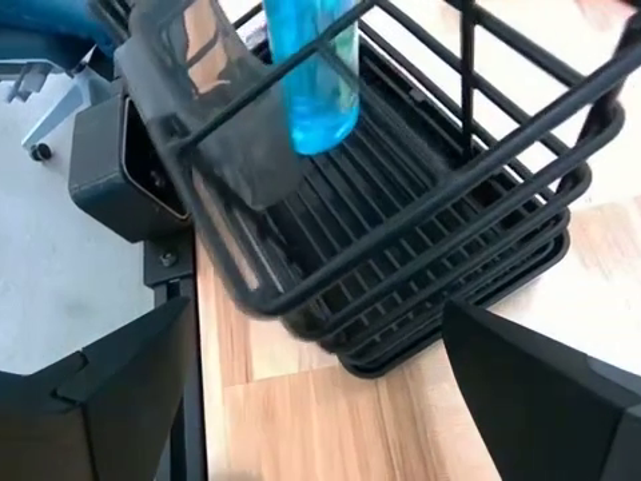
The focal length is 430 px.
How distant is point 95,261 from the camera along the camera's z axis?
1.217 metres

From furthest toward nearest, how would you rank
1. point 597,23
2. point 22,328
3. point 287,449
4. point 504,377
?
point 22,328
point 597,23
point 287,449
point 504,377

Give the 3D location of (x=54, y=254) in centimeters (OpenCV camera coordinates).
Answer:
(-82.2, 4.3, 125.9)

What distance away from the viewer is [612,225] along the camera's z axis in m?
0.158

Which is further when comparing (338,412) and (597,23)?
(597,23)

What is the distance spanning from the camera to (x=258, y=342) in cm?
16.7

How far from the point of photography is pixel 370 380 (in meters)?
0.154

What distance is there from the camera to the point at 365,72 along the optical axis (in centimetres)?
18.5

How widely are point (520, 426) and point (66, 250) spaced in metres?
1.430

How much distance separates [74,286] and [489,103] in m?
1.296

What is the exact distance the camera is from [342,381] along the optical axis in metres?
0.156

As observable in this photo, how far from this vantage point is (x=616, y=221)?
0.158 metres

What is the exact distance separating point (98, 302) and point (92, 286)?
0.058 meters

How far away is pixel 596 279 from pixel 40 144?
1.762 m

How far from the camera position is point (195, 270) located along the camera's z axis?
188 mm

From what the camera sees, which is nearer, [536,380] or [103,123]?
[536,380]

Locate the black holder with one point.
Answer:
(437, 201)

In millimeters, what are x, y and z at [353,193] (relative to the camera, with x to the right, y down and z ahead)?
(12, -18, 166)
